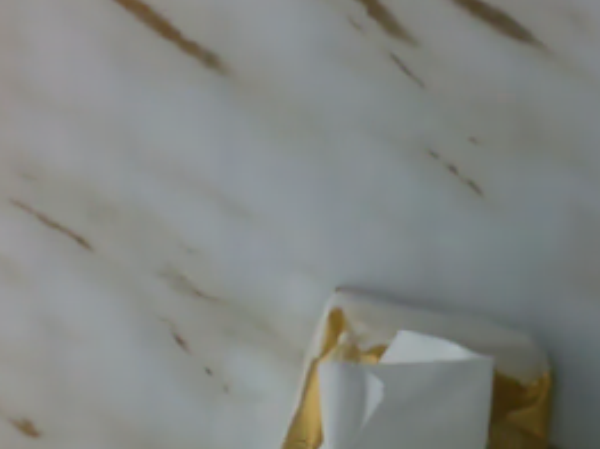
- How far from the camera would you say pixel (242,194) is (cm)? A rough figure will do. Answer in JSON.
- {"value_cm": 42}
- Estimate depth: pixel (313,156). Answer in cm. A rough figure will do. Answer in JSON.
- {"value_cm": 41}
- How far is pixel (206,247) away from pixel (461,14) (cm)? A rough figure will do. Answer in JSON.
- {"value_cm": 14}
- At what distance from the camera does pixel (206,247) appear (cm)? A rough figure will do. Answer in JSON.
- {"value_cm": 42}
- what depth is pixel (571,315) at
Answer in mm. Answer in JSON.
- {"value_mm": 407}
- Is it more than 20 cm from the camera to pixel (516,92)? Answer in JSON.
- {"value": true}
